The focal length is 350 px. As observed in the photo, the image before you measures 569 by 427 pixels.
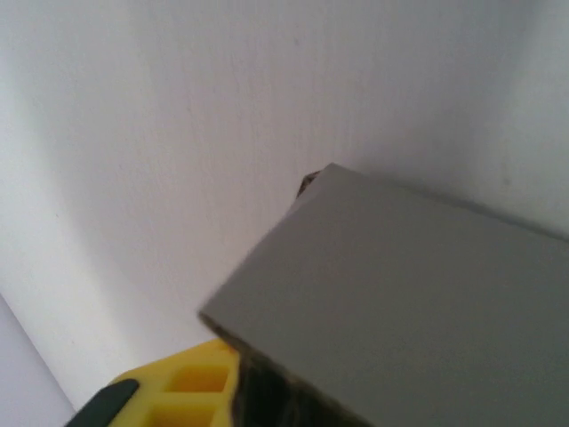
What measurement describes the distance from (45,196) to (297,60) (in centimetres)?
15.6

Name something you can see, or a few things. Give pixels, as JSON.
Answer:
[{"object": "paper box", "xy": [418, 303]}]

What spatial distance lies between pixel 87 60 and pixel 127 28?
0.074 feet

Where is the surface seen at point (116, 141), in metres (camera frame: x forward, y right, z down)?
(0.106, -0.051, -0.022)

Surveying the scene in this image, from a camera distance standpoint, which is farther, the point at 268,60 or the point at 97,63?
the point at 97,63

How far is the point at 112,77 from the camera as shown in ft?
0.303

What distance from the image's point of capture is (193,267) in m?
0.116

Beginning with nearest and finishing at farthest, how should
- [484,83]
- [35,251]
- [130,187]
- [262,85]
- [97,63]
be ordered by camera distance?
[484,83] → [262,85] → [97,63] → [130,187] → [35,251]

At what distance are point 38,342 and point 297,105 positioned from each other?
49.7cm

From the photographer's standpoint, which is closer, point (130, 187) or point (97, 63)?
point (97, 63)

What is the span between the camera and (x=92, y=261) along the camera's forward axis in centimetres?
17.0

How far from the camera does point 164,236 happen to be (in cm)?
11.7

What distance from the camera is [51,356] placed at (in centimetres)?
41.8

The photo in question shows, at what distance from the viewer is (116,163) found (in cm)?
11.2

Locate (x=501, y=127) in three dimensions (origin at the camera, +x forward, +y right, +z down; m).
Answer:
(0.048, 0.031, -0.012)

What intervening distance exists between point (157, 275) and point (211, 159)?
69mm

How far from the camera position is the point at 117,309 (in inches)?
7.18

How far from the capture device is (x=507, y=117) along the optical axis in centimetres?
4.7
